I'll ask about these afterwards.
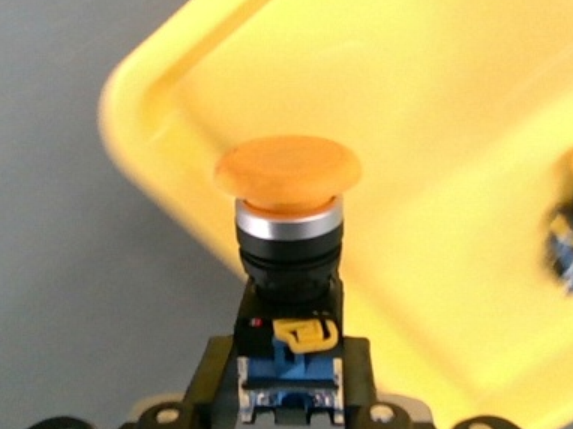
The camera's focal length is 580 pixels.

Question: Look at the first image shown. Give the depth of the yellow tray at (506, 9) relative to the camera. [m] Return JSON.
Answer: {"value_m": 0.262}

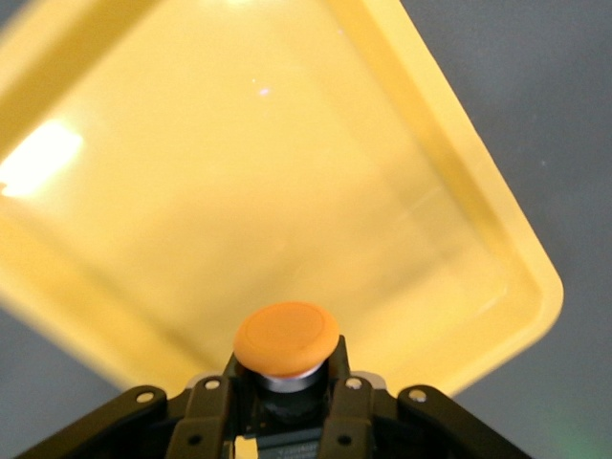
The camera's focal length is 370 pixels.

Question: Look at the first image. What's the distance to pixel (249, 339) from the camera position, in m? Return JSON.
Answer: {"value_m": 0.148}

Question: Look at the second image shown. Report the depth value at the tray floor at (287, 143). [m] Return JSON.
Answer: {"value_m": 0.220}

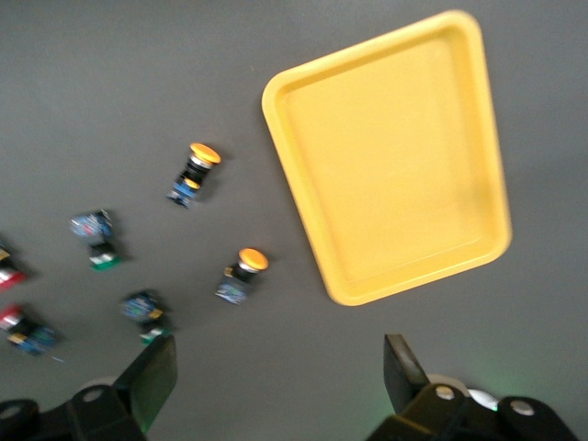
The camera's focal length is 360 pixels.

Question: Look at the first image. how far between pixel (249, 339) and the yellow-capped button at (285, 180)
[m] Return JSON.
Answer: {"value_m": 0.041}

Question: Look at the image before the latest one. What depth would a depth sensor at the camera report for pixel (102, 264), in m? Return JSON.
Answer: {"value_m": 0.235}

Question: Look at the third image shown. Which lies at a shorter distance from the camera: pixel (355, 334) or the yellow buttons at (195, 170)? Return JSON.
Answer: {"value": "yellow buttons at (195, 170)"}

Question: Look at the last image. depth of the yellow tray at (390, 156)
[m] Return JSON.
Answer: {"value_m": 0.475}

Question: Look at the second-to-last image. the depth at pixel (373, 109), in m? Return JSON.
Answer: {"value_m": 0.218}

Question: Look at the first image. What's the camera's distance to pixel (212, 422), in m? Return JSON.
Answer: {"value_m": 0.132}

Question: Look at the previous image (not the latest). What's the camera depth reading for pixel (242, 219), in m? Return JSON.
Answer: {"value_m": 0.234}

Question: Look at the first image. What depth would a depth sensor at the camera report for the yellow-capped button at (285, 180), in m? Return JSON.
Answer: {"value_m": 0.146}

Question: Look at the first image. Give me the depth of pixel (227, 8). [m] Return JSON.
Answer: {"value_m": 0.238}

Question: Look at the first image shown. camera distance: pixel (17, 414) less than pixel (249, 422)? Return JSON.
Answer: {"value": false}

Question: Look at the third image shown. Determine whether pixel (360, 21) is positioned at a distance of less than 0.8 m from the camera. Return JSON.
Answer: {"value": true}

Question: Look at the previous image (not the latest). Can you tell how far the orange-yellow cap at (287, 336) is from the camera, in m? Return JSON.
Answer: {"value_m": 0.131}

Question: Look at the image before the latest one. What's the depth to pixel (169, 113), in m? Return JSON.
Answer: {"value_m": 0.207}

